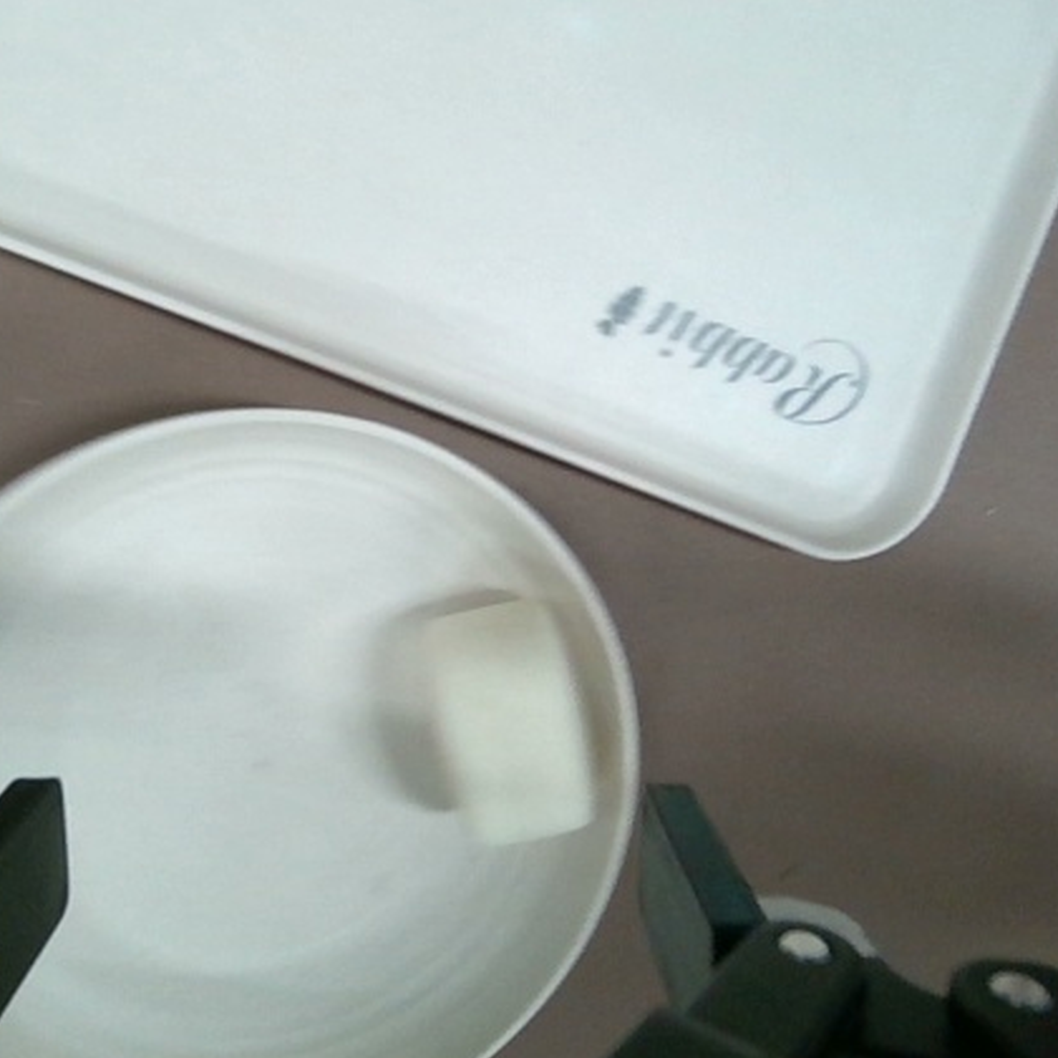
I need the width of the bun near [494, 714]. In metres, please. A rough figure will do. 0.04 m.
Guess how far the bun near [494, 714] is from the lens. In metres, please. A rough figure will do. 0.26 m.
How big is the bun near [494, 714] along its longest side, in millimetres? 61 mm.
